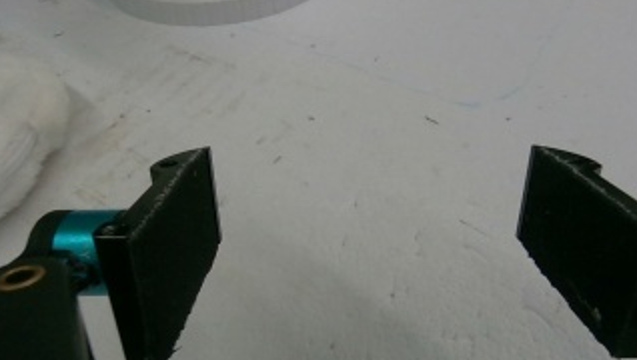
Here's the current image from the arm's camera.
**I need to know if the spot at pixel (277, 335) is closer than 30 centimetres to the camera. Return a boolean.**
true

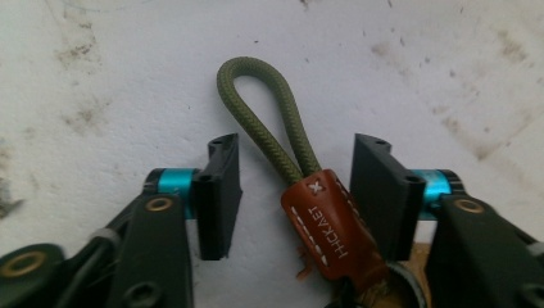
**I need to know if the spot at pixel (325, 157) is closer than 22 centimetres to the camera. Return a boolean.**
true

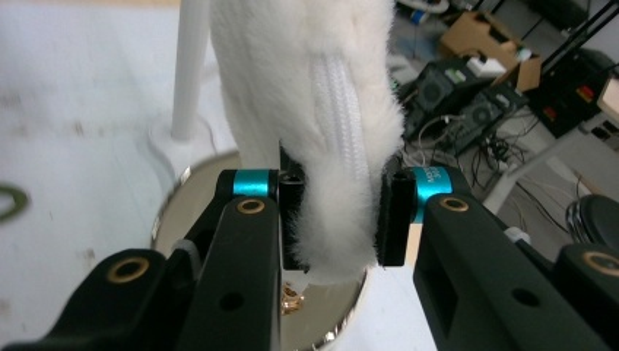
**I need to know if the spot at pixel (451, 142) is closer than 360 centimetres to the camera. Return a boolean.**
true

